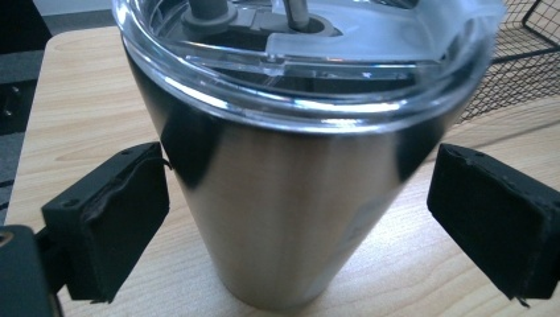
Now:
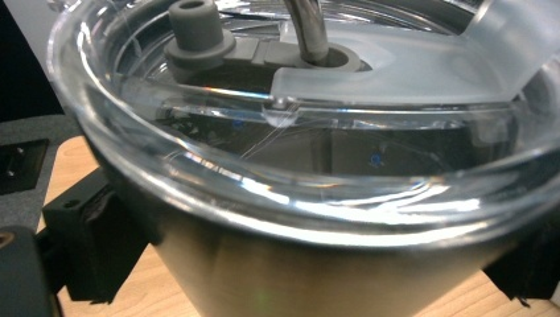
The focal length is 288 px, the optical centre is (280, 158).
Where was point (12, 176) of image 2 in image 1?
[10, 116]
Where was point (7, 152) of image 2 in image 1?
[2, 91]
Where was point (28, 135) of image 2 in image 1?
[22, 74]
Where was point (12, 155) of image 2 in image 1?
[8, 94]
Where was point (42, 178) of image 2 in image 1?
hidden
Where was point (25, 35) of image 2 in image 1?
out of view
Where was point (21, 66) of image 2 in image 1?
out of view
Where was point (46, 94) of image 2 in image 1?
[36, 22]
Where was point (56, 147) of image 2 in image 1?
hidden
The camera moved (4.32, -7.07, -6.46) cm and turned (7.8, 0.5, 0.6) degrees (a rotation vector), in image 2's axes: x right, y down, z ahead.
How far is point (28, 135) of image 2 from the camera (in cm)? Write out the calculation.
Match in image 1: (22, 74)
Lens distortion: small
Corrected for the turn = (22, 74) rotated by (-7.8, -0.5, -0.6) degrees = (24, 117)
Disparity in y = 117 - 135 = -18 px
Pixels from centre = 117 - 158 = -41 px
Depth = (focal length * move down - pixels from centre * move ahead) / disparity = (288 * (-7.07) - (-41) * (-6.46)) / (-18) = (-2036.16 - 264.86) / (-18) = -2301.02 / (-18) = 127.8 cm
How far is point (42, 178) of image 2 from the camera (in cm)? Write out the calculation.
Match in image 1: hidden, so can't triangulate
Depth ≈ 112.4 cm
